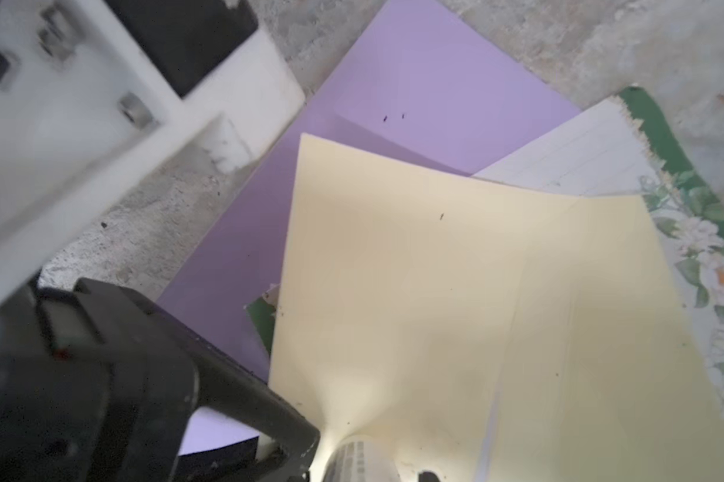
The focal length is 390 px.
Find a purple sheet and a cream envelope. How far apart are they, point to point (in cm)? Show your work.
Purple sheet: pixel (418, 71), depth ≈ 16.3 cm
Cream envelope: pixel (480, 319), depth ≈ 14.7 cm
Difference across the image ≈ 9.7 cm
Depth difference = 16.3 - 14.7 = 1.6 cm
Total distance = √(difference across the image² + depth difference²) = √(9.7² + 1.6²) = 9.8 cm
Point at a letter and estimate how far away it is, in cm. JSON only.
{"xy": [577, 155], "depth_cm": 15.2}
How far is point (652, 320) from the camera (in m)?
0.14
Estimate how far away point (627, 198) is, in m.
0.15
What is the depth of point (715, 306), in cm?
14.1
